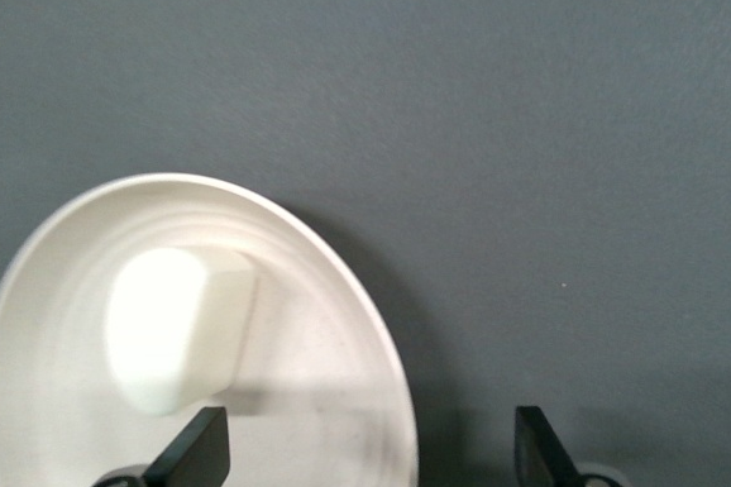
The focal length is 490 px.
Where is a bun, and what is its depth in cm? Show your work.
Position in the image: (176, 328)
Edges: (174, 411), (183, 248)
Apparent span = sqrt((183 - 174)^2 + (411 - 248)^2) = 163 px
True span ≈ 5.8 cm
Distance = focal length * true span / apparent span = 490 * 5.8 / 163 = 17.4 cm
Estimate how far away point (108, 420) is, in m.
0.217
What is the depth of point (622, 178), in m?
0.168
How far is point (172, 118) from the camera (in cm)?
21.1
